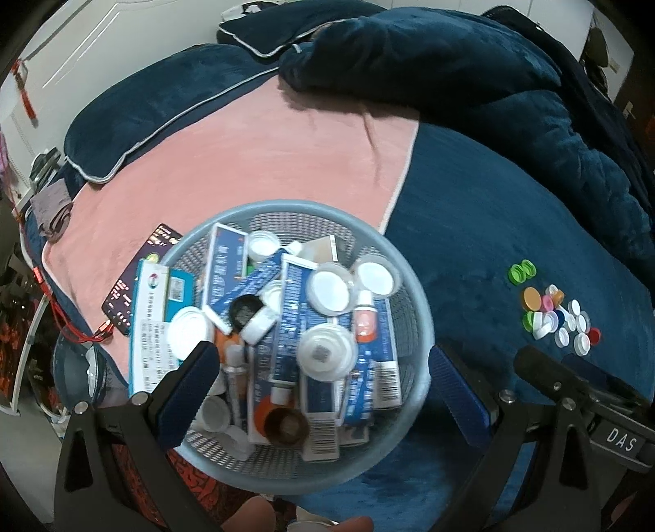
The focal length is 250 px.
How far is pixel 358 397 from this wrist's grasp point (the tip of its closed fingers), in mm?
55

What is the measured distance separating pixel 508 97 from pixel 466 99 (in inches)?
4.24

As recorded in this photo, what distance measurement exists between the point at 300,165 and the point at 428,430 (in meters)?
0.40

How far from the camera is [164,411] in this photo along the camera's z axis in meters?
0.06

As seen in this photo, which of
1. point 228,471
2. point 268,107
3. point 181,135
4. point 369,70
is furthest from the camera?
point 268,107

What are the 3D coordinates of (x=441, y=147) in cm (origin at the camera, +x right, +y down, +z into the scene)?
(23.5, -25.8, 43.2)

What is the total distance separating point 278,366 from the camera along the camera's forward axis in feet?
0.51

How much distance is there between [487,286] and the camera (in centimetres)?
28.8

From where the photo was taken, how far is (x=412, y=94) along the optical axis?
0.41 metres

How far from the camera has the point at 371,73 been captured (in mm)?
354

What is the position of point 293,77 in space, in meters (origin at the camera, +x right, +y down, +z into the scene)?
(-0.069, -0.411, 0.410)

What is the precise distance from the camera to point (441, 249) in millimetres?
313

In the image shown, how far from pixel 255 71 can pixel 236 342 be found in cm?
71.0

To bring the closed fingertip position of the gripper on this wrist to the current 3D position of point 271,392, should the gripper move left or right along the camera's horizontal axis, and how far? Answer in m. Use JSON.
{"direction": "left", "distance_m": 0.038}

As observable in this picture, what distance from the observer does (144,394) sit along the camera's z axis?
62 millimetres

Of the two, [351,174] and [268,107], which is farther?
[268,107]

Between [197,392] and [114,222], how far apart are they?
37.6 cm

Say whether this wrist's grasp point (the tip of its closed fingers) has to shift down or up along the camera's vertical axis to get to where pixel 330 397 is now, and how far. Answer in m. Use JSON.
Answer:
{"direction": "down", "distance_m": 0.048}

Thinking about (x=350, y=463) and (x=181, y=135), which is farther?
(x=181, y=135)

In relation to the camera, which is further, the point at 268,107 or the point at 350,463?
the point at 268,107

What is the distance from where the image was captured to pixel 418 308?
0.19m

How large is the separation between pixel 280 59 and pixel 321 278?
681 mm

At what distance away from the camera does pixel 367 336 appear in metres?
0.17

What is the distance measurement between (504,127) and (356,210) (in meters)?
0.43

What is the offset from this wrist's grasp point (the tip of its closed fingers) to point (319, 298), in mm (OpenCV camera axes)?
(-5, -17, 47)

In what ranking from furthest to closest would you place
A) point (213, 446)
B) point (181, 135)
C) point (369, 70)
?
point (181, 135) → point (369, 70) → point (213, 446)

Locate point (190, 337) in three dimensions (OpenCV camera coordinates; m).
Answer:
(-0.097, 0.045, 0.157)
